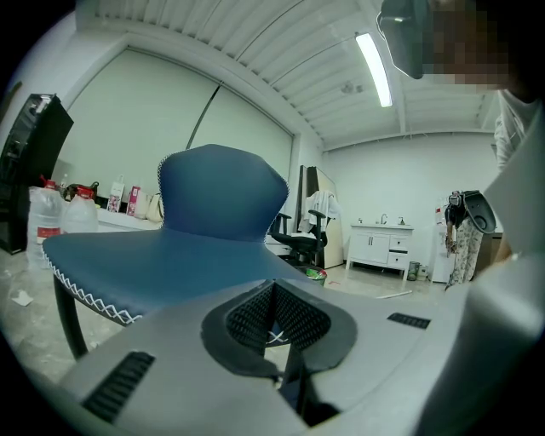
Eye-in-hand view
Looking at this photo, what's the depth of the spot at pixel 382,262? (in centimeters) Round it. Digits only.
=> 155
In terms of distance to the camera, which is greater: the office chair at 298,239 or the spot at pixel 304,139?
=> spot at pixel 304,139
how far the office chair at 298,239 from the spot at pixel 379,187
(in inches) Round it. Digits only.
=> 86
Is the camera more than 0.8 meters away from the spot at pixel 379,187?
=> yes
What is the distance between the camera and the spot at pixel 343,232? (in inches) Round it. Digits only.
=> 99
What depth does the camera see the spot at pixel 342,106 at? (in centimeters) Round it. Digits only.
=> 176
